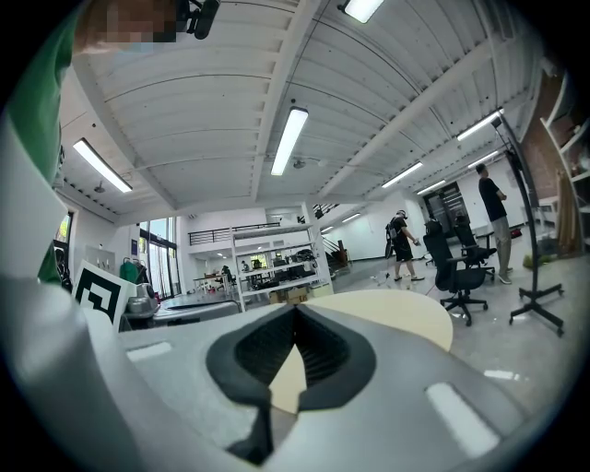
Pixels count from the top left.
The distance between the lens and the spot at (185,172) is 1.94 m.
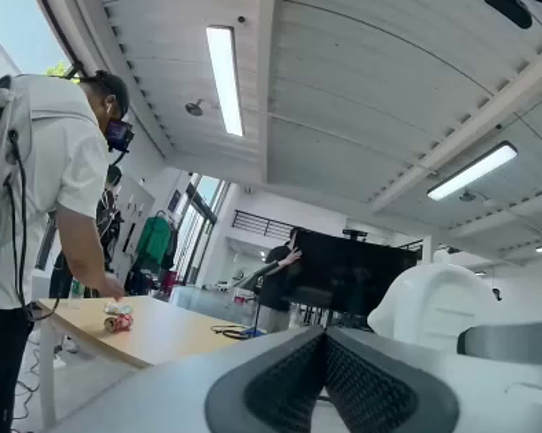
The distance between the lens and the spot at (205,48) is 1.68 m.
